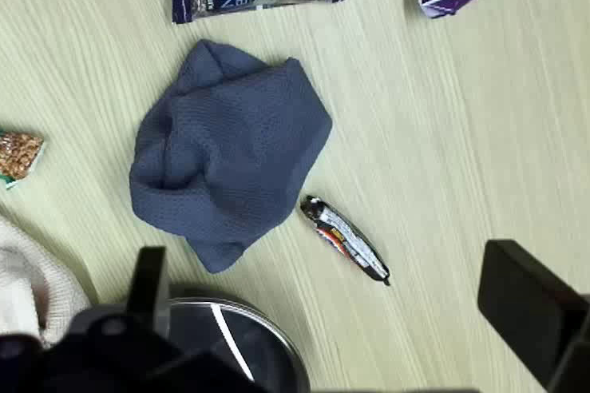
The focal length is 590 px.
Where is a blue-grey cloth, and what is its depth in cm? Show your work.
Position in the image: (236, 125)
Edge pixels: (170, 231), (291, 59)
Size in pixels = sqrt((291 - 170)^2 + (231 - 59)^2) = 210 px
True size: about 19.9 cm
Distance from the camera = focal length * true size / size in pixels = 590 * 19.9 / 210 = 55.9 cm
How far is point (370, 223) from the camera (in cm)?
65.4
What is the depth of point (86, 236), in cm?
59.3
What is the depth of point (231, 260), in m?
0.602
